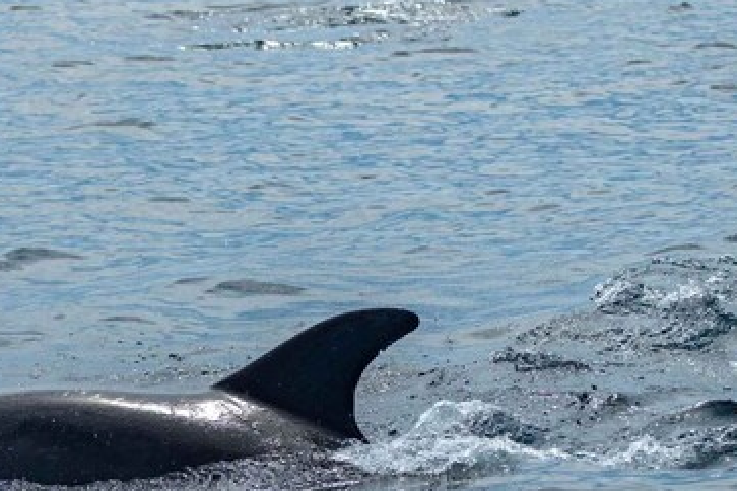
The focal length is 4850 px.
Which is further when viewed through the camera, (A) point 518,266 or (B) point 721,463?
(A) point 518,266

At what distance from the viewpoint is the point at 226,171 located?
126 feet

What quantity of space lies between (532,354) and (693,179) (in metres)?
12.1

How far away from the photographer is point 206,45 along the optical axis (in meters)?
50.5

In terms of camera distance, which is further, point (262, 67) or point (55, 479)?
point (262, 67)

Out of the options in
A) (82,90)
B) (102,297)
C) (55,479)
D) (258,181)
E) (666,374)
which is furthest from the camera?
(82,90)

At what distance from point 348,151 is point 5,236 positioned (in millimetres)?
6666

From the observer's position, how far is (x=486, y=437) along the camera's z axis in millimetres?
20877

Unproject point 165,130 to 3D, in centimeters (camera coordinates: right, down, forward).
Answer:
(-175, -99, 4173)

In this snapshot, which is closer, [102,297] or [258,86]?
[102,297]

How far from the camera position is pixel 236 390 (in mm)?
20062

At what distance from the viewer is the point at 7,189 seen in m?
37.0

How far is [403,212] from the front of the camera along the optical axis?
34.8 meters

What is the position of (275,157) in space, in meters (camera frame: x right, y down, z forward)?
(-0.76, -0.72, 39.52)

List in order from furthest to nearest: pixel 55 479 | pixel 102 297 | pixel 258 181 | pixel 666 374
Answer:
pixel 258 181 > pixel 102 297 > pixel 666 374 > pixel 55 479

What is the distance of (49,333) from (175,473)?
8.07 metres

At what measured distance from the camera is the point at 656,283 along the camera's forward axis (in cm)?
2820

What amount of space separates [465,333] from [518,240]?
5.97 meters

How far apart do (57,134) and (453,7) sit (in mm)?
14091

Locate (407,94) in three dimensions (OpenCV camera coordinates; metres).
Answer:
(0.35, -1.39, 44.60)

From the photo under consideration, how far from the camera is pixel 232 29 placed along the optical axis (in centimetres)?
5268

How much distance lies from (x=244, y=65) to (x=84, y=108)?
4593 millimetres

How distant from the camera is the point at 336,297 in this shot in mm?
29067
